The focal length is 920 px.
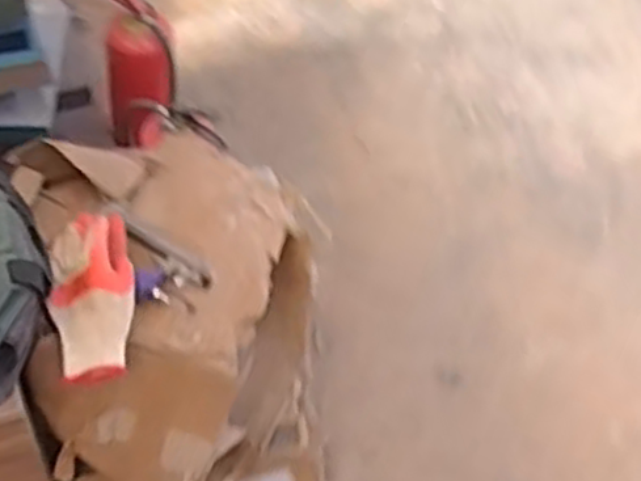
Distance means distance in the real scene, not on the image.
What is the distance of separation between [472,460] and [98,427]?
0.729 m

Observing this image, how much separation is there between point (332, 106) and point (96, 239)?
0.967 metres

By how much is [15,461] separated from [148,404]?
19.5cm

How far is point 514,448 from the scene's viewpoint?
169.9 centimetres

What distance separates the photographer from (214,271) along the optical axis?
4.486ft

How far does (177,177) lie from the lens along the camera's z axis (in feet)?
4.804

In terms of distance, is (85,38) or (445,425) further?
(85,38)

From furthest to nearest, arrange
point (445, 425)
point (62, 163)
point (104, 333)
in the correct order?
point (445, 425), point (62, 163), point (104, 333)

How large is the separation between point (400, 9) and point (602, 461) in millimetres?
1176

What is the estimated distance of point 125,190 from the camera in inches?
55.54

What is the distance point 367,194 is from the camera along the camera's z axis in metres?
1.964

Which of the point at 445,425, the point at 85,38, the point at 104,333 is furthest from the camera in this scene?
the point at 85,38

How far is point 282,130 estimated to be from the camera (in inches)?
80.85

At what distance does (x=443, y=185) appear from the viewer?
1982mm

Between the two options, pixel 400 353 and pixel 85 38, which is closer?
pixel 400 353

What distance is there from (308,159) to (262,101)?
0.625 feet

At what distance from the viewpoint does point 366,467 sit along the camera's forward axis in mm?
1658

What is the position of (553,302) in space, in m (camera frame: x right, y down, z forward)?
(0.467, 0.123, 1.862)

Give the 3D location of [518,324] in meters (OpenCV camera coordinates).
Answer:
(0.390, 0.165, 1.836)

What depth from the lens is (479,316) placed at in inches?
72.06

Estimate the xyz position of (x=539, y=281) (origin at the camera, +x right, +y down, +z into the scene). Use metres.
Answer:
(0.443, 0.082, 1.882)

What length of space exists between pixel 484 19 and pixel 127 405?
1.465 metres

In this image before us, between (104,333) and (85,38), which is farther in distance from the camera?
(85,38)
